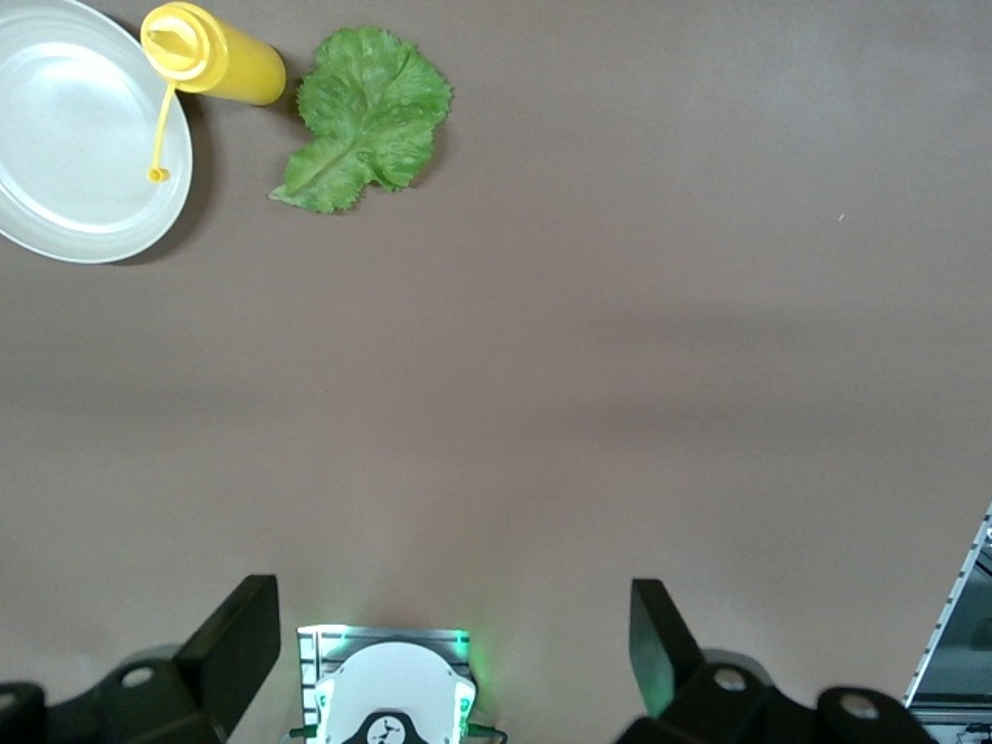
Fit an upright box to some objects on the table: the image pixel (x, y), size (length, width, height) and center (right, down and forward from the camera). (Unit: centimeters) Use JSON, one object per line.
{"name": "green lettuce leaf", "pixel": [372, 106], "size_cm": [15.2, 11.0, 2.1], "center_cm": [-10.7, -19.5, 49.0]}

